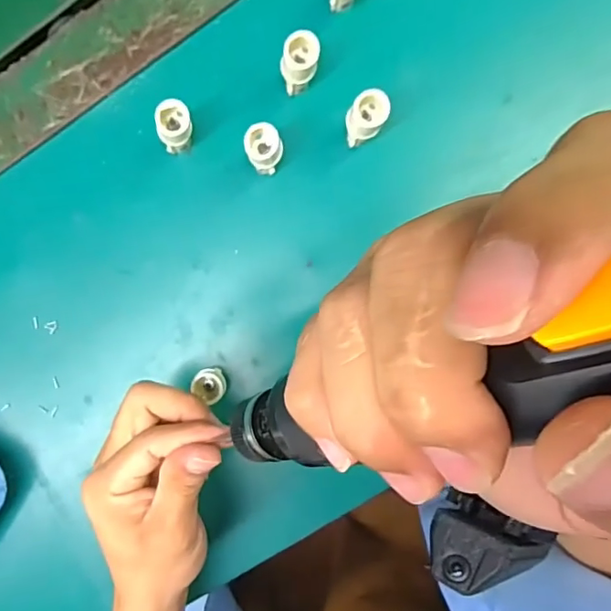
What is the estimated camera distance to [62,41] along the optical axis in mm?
343

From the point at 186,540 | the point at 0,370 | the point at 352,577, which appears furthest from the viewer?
the point at 352,577

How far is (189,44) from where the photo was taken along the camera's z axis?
0.343 meters

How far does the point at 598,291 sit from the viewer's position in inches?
3.14

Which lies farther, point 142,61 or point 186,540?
point 142,61

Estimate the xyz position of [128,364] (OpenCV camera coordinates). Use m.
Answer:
(-0.118, 0.040, 0.336)

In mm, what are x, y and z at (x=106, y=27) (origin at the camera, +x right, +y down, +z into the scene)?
(-125, -169, 341)

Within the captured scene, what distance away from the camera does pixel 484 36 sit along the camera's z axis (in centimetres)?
36.6

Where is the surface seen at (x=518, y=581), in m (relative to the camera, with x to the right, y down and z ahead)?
(0.115, 0.152, 0.291)

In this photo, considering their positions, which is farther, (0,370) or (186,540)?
(0,370)

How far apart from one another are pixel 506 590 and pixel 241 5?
37.4 cm

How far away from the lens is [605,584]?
265 mm

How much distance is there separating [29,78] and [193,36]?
10.6 cm

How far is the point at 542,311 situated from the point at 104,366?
0.309 m

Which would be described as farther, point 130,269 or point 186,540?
point 130,269

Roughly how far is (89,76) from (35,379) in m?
0.195

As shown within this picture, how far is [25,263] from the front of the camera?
33.0 cm

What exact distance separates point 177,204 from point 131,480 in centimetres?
18.3

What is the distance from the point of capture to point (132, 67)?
1.112 feet

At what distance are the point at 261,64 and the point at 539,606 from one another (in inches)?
13.48

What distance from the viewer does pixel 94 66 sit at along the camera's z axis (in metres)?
0.338

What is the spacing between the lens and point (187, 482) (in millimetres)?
228

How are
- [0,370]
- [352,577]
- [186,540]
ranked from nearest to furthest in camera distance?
[186,540] < [0,370] < [352,577]
